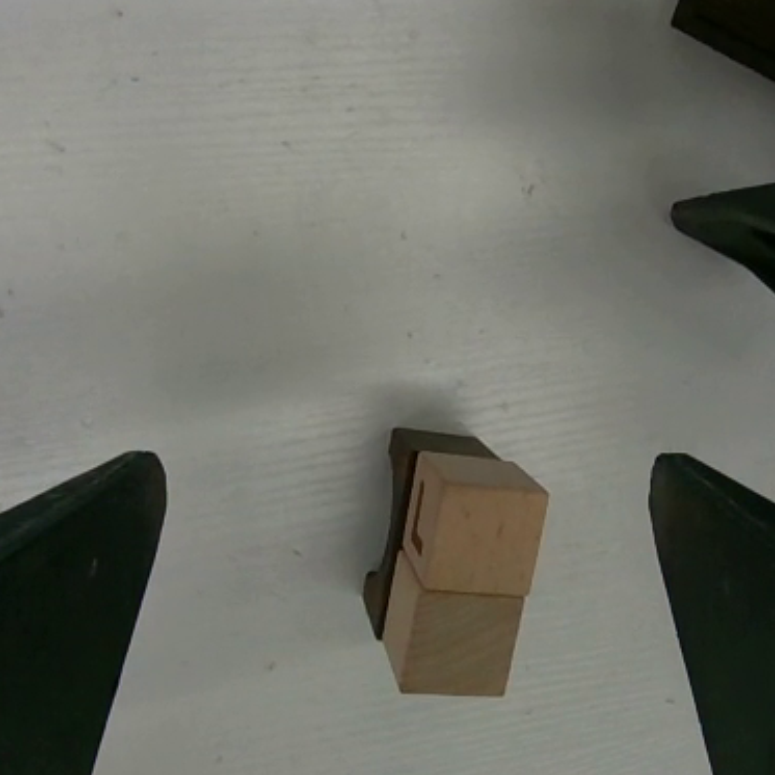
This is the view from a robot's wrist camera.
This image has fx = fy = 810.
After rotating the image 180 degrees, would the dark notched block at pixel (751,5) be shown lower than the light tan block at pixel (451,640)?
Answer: yes
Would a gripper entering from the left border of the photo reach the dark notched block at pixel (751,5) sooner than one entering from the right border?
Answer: no
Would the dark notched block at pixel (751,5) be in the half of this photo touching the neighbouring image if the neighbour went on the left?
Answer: no
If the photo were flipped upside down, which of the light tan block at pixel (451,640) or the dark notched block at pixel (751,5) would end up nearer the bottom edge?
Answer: the dark notched block
